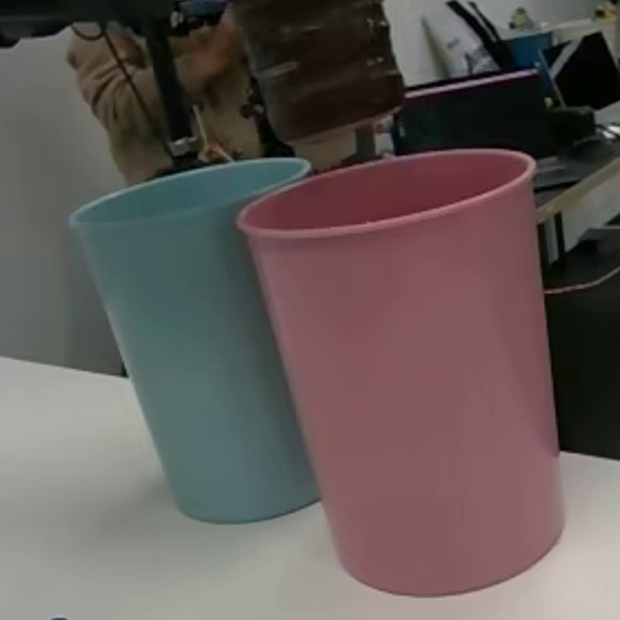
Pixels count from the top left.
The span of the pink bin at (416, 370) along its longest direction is 26.3 centimetres.
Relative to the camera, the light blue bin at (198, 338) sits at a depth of 53.0 centimetres.
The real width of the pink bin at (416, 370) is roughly 14.0 centimetres.
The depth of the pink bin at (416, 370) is 42.8 centimetres.
